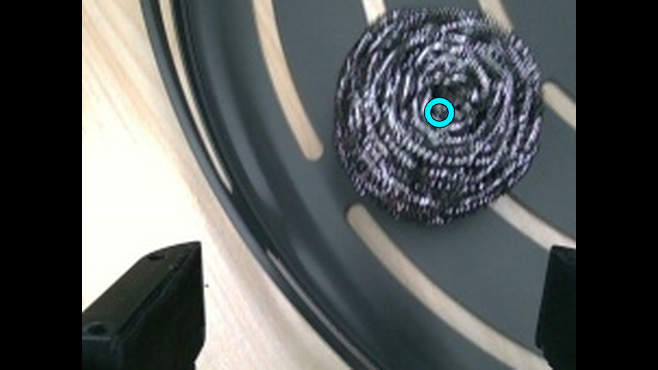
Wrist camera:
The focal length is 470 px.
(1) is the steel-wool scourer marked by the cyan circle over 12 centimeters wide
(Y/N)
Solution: N
